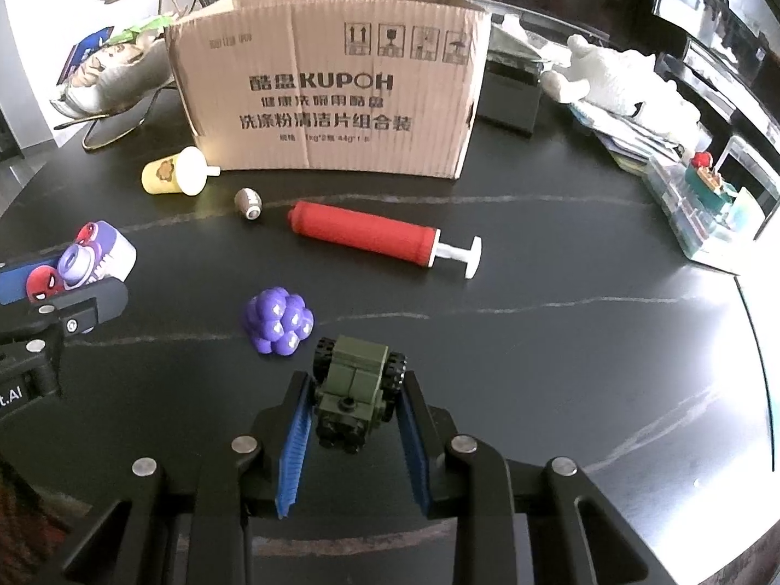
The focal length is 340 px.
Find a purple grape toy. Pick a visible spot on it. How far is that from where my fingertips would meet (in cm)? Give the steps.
Where the fingertips would meet: pixel (356, 383), depth ≈ 12.9 cm
Purple grape toy: pixel (279, 320), depth ≈ 17.6 cm
Forward = object depth - fingertip depth = 17.6 - 12.9 = 4.7 cm
Right of the fingertips ≈ -4.1 cm
Down from the fingertips ≈ -2.1 cm
Distance = √(forward² + right² + down²) = √(4.7² + (-4.1)² + (-2.1)²) = 6.6 cm
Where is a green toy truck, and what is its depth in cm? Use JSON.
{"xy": [358, 377], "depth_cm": 9.9}
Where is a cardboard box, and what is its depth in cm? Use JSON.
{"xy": [327, 75], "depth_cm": 20.0}
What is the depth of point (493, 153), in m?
0.300
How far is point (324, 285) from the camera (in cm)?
21.5
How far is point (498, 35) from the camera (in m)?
0.314
